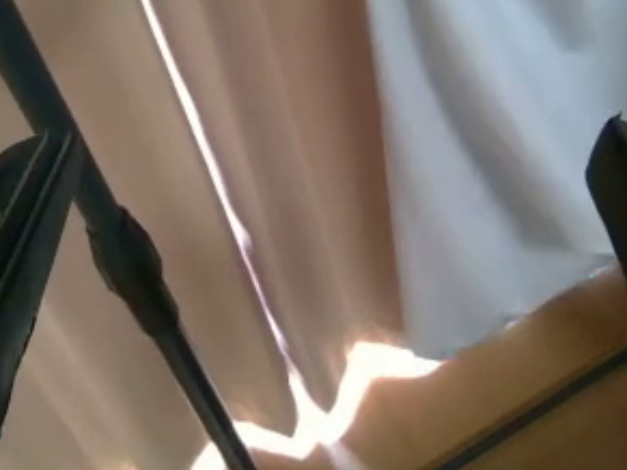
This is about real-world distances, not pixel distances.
The distance of the spot at pixel (x=617, y=425) from the spot at pixel (x=179, y=412) is about 62cm.
The distance from the camera to the spot at pixel (x=395, y=466) comes out to 106cm.
Looking through the camera, the spot at pixel (x=610, y=374) is about 109cm away.
